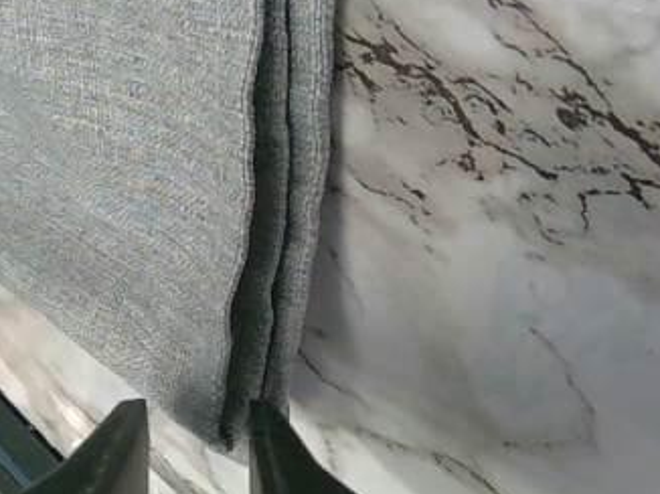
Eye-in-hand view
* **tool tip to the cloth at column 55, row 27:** 7.4 cm.
